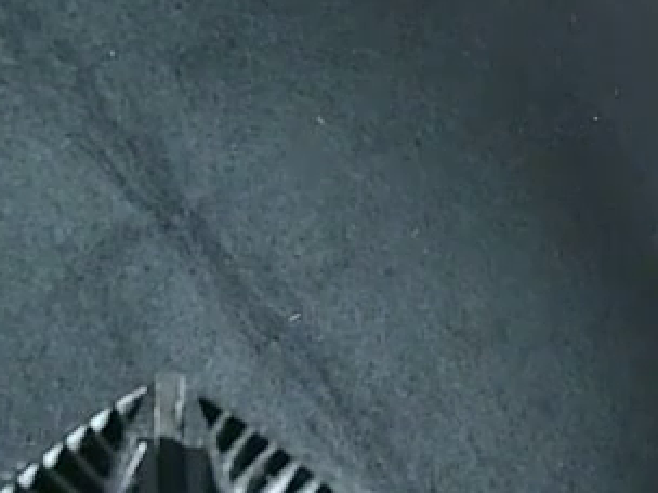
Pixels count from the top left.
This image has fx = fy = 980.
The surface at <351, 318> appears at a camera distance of 13 in.
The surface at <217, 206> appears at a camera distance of 12 in.
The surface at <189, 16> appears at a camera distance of 13 in.
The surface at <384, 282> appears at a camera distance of 13 in.
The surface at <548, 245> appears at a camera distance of 15 in.
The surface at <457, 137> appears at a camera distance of 15 in.
